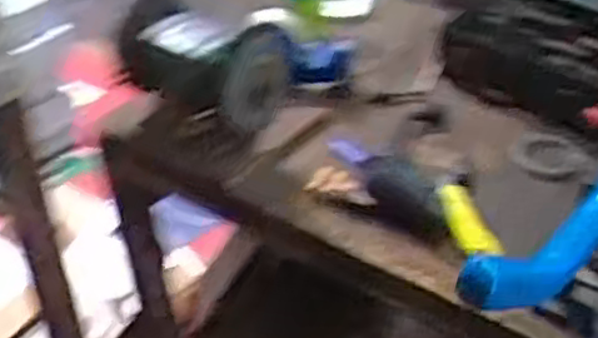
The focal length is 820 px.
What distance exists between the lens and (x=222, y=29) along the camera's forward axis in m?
1.07

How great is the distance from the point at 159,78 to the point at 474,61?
1.521 feet

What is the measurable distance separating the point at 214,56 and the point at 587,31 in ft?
1.90

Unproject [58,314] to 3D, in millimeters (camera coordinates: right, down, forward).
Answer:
(-478, 289, 1618)

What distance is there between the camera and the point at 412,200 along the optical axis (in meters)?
1.05

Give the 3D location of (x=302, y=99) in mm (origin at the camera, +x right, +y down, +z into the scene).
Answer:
(5, -101, 1207)

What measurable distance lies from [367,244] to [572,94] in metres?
0.49

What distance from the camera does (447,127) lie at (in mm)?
1222

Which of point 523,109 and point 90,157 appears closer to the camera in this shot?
point 523,109

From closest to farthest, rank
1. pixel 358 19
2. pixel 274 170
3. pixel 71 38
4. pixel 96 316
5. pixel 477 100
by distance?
pixel 274 170 → pixel 477 100 → pixel 358 19 → pixel 96 316 → pixel 71 38

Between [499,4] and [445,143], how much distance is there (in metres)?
0.30

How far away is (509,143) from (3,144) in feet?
2.46

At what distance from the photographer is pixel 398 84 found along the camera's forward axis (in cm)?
133.1

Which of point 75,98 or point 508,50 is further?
point 75,98

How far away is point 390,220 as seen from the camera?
1022 mm

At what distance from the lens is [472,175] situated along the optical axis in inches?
43.04

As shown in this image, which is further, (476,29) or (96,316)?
(96,316)

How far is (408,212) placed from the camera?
3.387 ft

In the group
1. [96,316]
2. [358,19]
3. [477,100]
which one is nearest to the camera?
[477,100]

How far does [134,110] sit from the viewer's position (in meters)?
1.26

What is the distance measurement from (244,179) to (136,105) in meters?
0.24

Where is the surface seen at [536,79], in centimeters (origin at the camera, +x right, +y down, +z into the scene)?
(35.9, -13.5, 125.0)

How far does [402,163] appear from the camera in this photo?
1084mm
